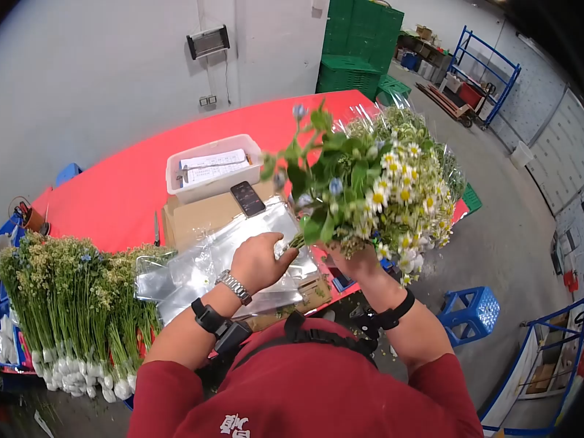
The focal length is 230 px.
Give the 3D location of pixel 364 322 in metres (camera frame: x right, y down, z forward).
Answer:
(0.133, 0.185, 0.362)

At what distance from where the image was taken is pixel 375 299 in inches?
13.43

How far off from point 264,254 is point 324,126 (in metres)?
0.263

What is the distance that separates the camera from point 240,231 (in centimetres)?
76.2

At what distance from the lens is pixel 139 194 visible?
2.942 feet

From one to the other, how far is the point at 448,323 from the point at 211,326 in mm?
1908

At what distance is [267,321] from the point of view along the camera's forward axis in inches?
27.26

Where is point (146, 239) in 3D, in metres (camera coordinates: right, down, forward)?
(-0.609, 0.079, 0.800)

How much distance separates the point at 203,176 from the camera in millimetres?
894

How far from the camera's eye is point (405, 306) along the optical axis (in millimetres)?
318

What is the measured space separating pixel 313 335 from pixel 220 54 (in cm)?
225.0

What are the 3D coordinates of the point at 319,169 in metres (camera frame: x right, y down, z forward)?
(0.030, -0.053, 0.233)

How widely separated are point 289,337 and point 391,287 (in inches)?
7.96

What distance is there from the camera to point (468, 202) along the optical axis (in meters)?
1.547

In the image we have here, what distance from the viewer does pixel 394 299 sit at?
321 mm

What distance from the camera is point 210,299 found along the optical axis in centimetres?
32.9

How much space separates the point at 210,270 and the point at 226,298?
0.369 meters
